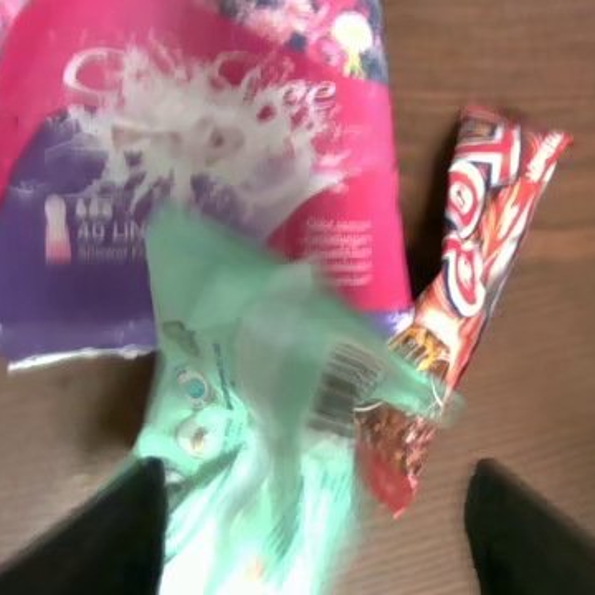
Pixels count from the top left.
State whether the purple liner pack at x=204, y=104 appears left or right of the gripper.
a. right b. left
b.
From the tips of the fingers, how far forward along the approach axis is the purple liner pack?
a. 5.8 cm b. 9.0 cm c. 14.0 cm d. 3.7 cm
b.
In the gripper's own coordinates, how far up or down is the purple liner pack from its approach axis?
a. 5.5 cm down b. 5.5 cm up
b.
